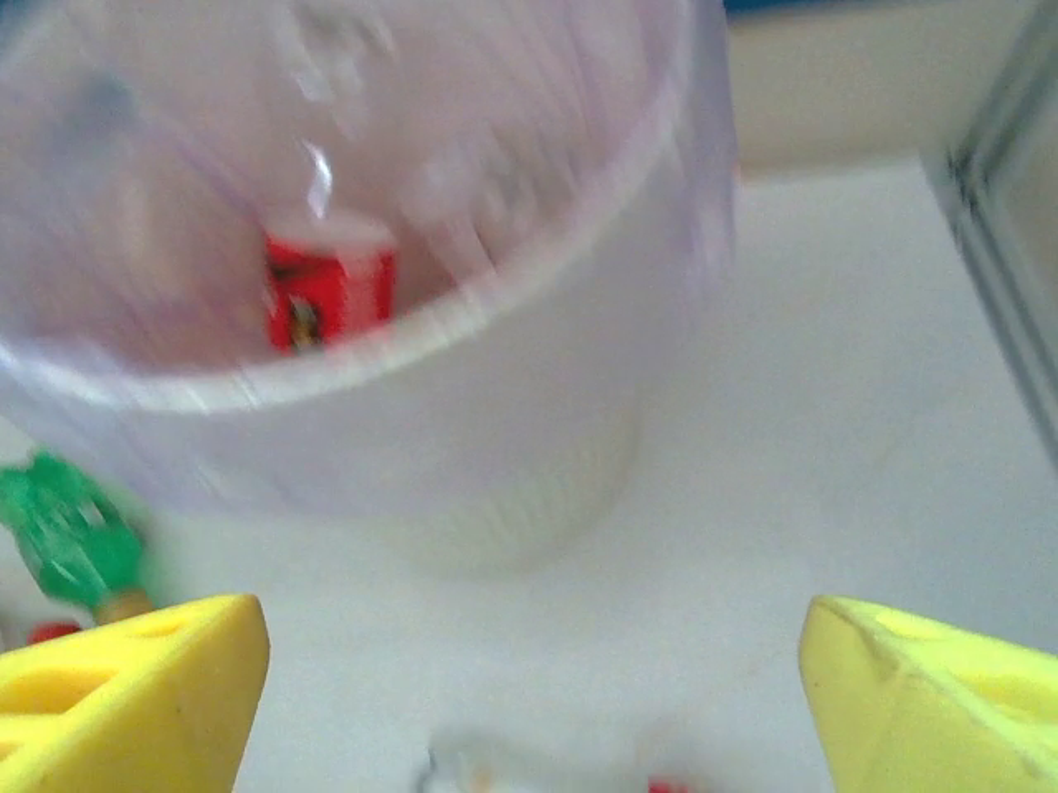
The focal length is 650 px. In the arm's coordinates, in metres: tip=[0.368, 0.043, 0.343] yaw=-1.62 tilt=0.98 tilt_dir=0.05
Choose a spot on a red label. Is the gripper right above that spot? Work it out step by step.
Red label: at (331, 289)
Where the gripper would land: (611, 721)
Gap right in the picture: about -0.128 m
Gap up in the picture: about 0.191 m
Picture right, in the arm's axes = (cos(yaw), sin(yaw)) = (cos(-1.62), sin(-1.62)) = (-0.049, -0.999)
Picture up, in the arm's axes = (-sin(yaw), cos(yaw)) = (0.999, -0.049)
Move = gap right * picture right + gap up * picture up = -0.128 * (-0.049, -0.999) + 0.191 * (0.999, -0.049) = (0.197, 0.119) m
Target = tip + move = (0.368, 0.043) + (0.197, 0.119) = (0.565, 0.162) m
Length of the move = sqrt(0.197^2 + 0.119^2) = 0.230 m
Lined up (within 0.02 m)? 0.230 >= 0.02, so no
